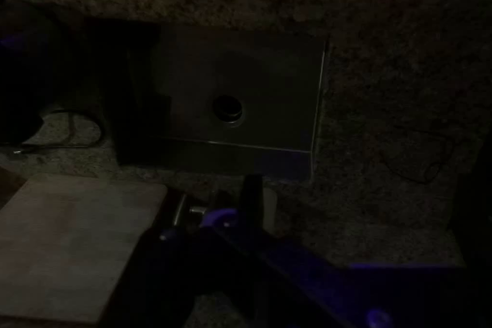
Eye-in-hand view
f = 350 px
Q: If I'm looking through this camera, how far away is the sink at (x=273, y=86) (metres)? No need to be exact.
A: ~0.97 m.
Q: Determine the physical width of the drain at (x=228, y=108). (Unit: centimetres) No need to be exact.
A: ~9 cm.
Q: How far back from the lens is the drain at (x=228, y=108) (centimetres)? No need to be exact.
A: ~102 cm.
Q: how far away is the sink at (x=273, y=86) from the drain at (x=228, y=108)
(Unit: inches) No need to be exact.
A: ~6 in.
